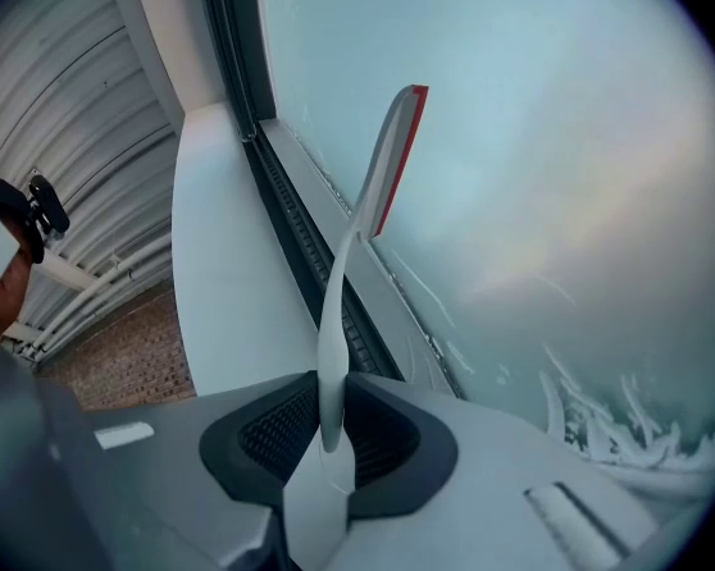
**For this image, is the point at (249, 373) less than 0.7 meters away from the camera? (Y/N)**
Y.

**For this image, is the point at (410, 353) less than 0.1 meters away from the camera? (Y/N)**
N.

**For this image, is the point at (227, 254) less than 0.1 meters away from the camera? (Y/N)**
N.

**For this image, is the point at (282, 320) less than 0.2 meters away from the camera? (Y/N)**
N.

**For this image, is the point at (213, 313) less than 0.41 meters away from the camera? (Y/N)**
Y.

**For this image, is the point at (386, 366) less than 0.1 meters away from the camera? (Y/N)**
N.

